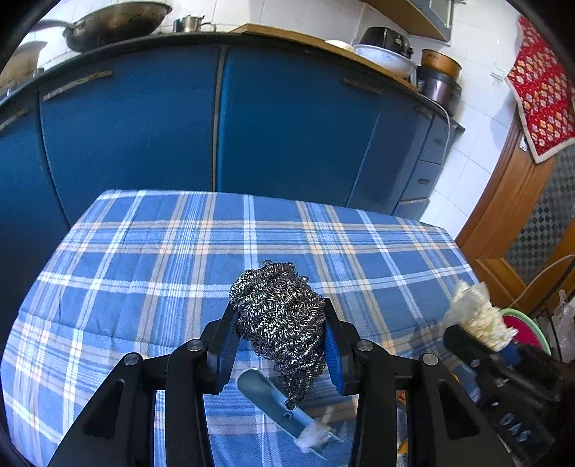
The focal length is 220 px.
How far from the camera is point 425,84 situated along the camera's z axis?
2.205 ft

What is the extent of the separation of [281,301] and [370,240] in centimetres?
19.2

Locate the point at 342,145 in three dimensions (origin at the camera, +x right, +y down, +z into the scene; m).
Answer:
(0.171, -0.286, 0.572)

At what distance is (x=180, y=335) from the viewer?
14.0 cm

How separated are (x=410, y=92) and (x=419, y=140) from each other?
0.882ft

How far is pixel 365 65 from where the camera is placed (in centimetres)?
38.5

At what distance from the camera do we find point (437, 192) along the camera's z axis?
1.078 metres

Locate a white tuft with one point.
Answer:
(312, 436)

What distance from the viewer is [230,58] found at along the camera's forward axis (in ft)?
0.963

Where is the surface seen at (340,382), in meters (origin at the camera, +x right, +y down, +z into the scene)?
(0.020, 0.048, 0.065)

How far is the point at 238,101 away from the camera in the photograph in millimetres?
368

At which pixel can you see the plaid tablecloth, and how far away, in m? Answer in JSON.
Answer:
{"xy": [144, 272], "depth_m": 0.172}

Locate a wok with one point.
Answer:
[119, 23]

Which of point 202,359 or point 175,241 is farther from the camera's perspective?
point 175,241

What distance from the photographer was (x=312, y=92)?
1.371 feet

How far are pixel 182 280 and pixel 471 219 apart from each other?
1.343 m

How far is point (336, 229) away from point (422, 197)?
1.125 m

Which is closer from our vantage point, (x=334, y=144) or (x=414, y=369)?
(x=414, y=369)

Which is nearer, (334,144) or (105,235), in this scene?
(105,235)

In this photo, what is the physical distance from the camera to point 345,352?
2.89 inches
